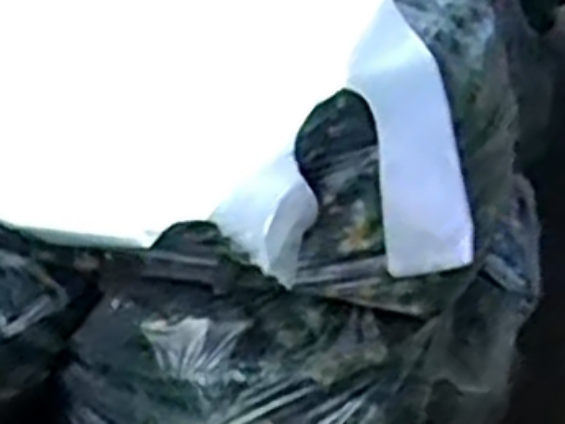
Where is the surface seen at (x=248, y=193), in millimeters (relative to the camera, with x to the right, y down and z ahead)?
(-24, -13, 788)

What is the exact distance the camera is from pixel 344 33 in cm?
82.6

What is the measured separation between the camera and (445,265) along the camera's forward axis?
2.716 ft

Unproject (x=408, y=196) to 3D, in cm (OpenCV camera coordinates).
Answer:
(9.2, -1.1, 81.3)

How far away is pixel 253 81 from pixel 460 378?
30.3 cm

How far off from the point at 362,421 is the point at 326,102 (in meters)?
0.245

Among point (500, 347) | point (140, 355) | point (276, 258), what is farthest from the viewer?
point (500, 347)

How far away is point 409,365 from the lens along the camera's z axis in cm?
86.6

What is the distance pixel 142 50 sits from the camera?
903 mm

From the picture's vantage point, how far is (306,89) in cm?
80.7

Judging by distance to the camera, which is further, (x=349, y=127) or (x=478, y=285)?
(x=478, y=285)

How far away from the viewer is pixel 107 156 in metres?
0.856

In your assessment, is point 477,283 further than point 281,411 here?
Yes

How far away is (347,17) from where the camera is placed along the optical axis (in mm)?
839

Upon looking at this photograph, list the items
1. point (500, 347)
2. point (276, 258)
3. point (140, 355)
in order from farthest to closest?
1. point (500, 347)
2. point (140, 355)
3. point (276, 258)

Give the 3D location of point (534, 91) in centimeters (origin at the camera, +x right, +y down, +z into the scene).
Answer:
(32.1, -15.4, 143.3)

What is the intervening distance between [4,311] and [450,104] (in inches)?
16.87

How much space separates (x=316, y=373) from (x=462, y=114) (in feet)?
0.735

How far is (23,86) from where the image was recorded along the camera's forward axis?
907 millimetres

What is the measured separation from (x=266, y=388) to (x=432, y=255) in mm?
159

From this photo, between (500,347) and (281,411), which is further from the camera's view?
(500,347)

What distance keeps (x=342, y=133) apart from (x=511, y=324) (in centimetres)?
29.6

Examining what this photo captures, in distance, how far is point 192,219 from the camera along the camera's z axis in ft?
2.600
